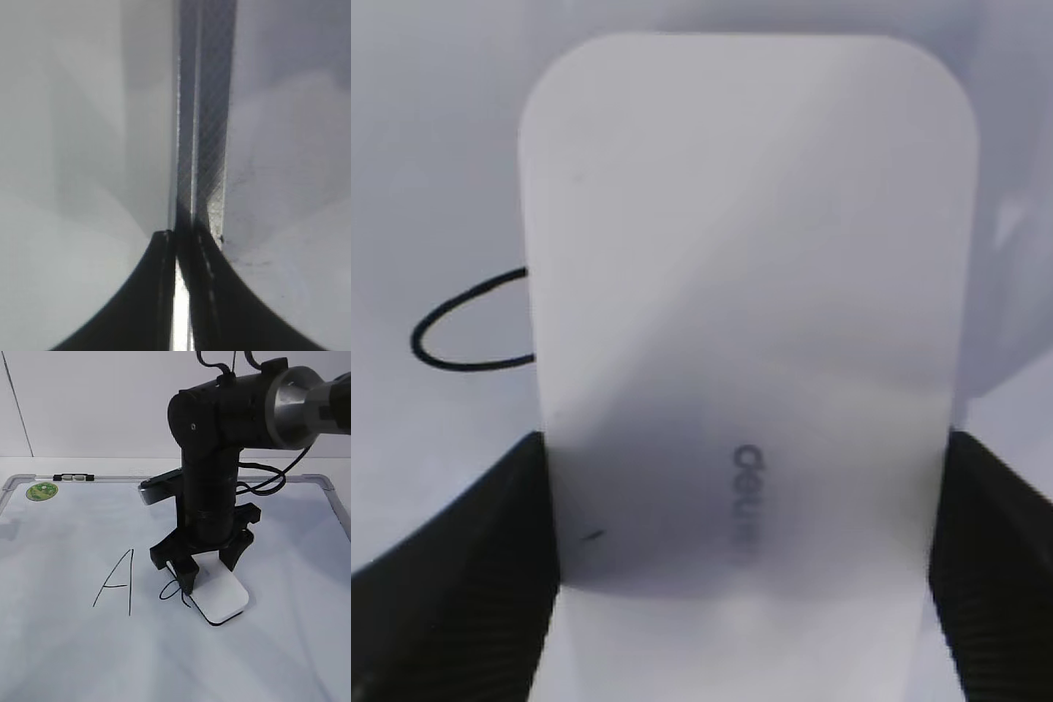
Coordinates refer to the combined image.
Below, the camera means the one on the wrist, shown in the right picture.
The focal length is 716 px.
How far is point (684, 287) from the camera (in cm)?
10.0
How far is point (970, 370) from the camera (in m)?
0.14
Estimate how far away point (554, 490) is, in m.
0.11
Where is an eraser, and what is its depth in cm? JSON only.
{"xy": [749, 295], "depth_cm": 10.0}
